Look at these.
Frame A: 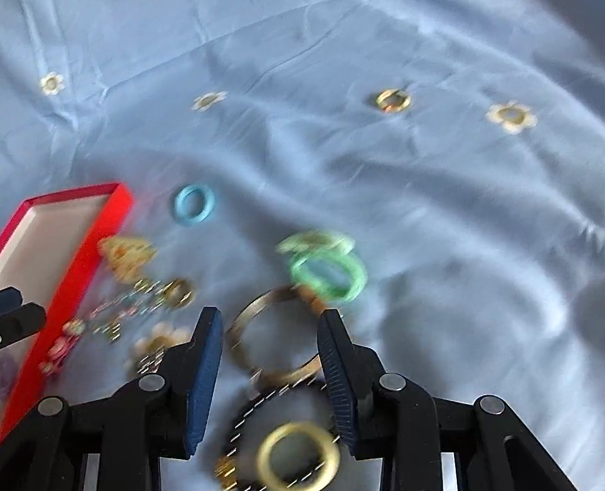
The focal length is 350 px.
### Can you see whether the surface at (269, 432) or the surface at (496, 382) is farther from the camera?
The surface at (269, 432).

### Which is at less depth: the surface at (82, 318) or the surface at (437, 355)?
The surface at (437, 355).

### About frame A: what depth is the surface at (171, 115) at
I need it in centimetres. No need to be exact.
39 cm.

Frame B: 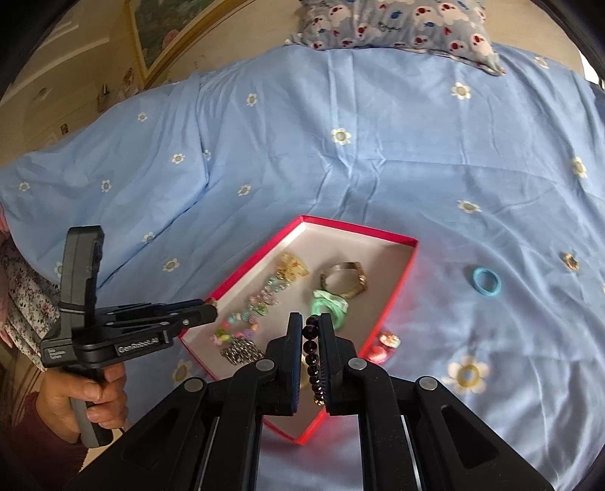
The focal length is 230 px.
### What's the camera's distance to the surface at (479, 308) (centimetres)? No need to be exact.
21 cm.

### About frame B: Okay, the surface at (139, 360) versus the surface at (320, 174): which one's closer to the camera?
The surface at (139, 360).

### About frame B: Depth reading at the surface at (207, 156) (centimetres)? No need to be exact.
77 cm.

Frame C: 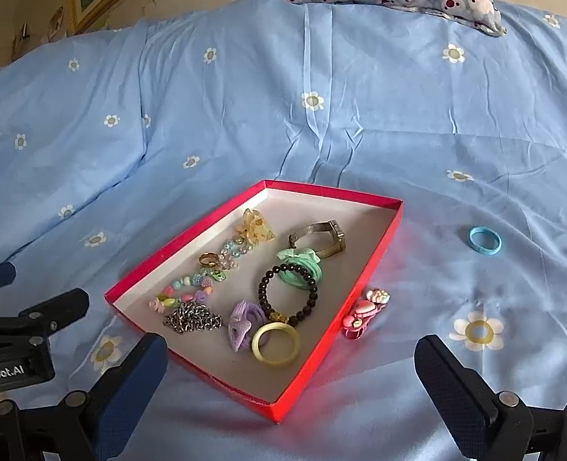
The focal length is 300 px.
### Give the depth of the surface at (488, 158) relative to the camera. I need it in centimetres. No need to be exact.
42 cm.

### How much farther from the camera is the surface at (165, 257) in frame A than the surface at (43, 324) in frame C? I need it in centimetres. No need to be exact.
15 cm.

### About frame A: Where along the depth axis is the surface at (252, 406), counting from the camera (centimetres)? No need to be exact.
16 cm.

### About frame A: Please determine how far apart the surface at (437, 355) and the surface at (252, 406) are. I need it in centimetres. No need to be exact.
10 cm.

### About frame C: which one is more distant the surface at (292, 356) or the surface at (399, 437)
The surface at (292, 356).

